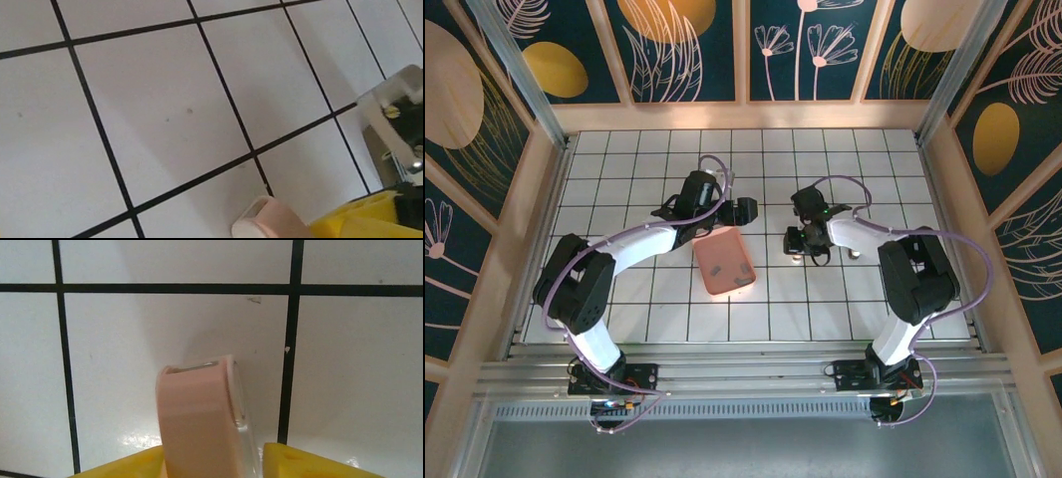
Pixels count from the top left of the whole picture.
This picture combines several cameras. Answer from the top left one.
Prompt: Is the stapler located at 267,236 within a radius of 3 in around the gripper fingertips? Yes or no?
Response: No.

